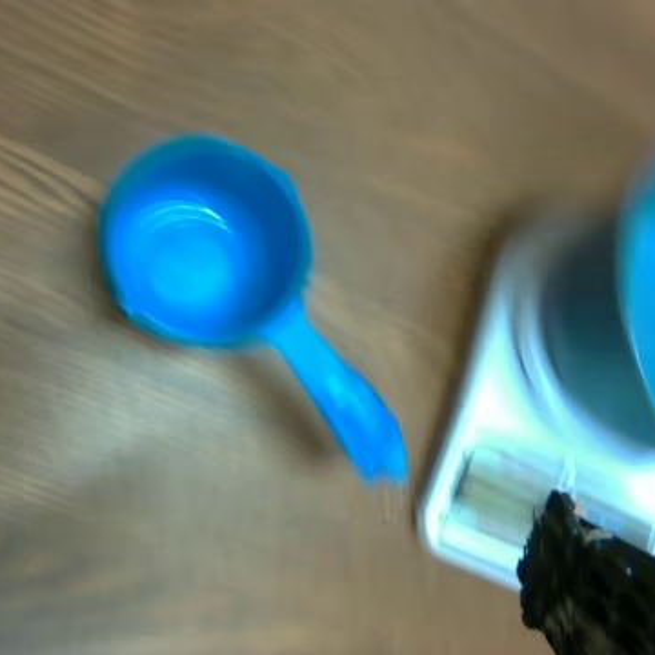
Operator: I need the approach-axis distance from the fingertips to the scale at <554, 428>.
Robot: 192 mm in the pointing direction.
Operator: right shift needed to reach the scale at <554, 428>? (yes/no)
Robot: Yes.
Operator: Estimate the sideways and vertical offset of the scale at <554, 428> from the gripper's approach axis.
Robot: The gripper should go 160 mm right and 117 mm down.
